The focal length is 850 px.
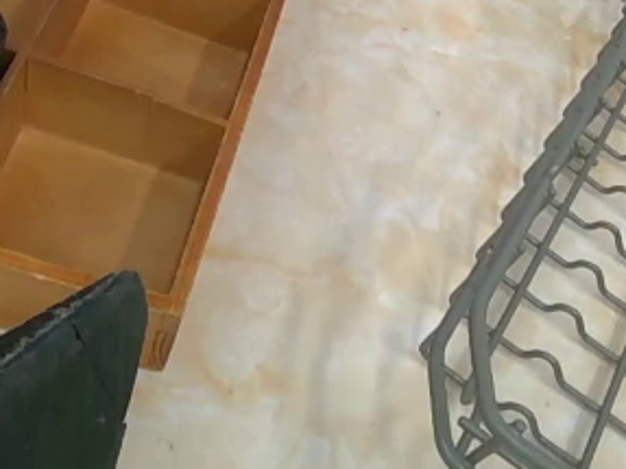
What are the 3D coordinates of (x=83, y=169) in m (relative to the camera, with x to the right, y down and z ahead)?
(-0.095, -0.028, 0.362)

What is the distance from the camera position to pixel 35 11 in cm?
39.7

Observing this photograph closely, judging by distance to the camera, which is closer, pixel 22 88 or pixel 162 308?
pixel 162 308

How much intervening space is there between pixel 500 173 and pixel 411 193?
5.4 cm

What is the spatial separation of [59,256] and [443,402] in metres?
0.160

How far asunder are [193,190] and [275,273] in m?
0.050

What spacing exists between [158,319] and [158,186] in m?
0.089

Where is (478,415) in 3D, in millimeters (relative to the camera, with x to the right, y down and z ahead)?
(52, 56, 267)

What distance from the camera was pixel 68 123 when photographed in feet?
1.173

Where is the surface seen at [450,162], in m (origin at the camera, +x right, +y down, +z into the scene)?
(0.069, -0.036, 0.422)

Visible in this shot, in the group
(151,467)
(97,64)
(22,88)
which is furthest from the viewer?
(97,64)

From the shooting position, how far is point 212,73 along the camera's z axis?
0.407 meters

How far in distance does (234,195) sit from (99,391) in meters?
0.249

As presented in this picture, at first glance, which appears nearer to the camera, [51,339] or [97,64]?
[51,339]

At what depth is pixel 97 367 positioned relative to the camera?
132 mm

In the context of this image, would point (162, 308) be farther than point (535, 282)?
No

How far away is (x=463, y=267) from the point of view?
0.391 m

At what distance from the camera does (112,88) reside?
336 mm

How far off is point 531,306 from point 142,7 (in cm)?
23.1

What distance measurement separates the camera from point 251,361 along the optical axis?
0.341m

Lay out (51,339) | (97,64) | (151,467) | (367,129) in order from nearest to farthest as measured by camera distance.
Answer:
(51,339) < (151,467) < (97,64) < (367,129)

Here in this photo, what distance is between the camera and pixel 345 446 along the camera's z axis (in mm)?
332

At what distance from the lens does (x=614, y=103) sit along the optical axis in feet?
1.557
